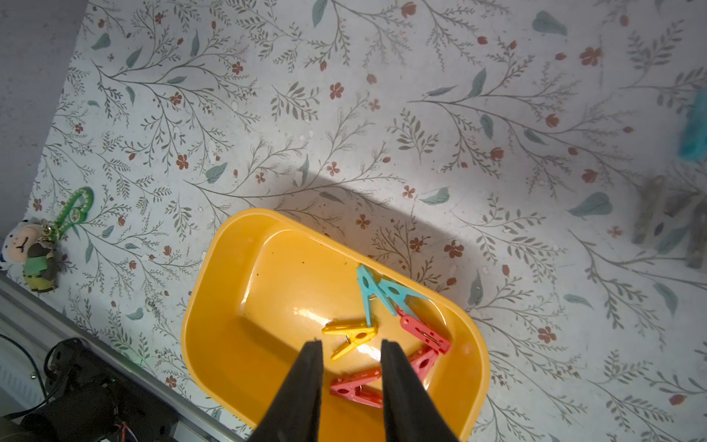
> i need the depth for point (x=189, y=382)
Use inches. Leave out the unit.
11.9
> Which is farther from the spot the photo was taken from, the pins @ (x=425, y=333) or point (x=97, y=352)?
point (x=97, y=352)
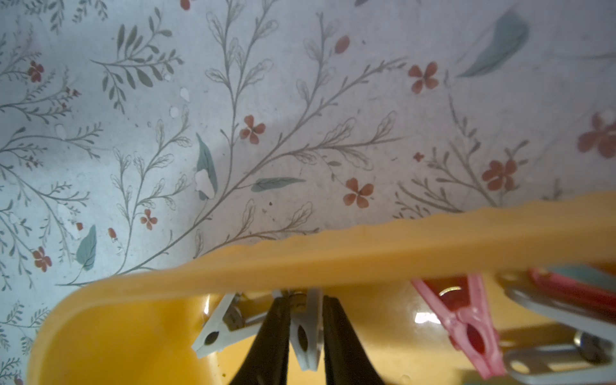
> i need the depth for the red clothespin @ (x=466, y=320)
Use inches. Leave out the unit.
3.3
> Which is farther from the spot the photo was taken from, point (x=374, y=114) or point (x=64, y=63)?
point (x=64, y=63)
